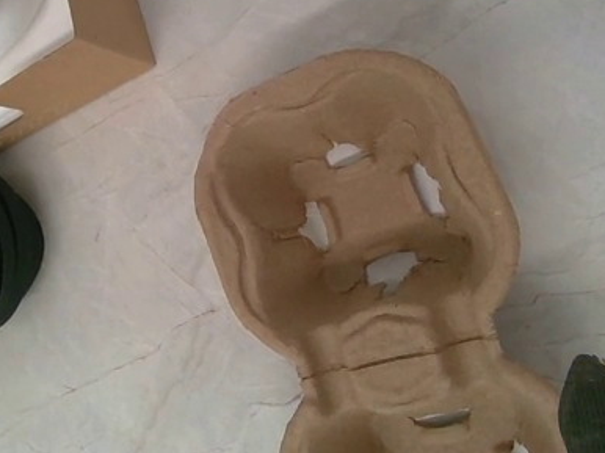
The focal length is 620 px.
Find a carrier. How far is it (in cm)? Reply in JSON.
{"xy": [362, 213], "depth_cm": 25.6}
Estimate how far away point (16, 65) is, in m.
0.285
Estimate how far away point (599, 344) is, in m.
0.217
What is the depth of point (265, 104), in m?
0.230
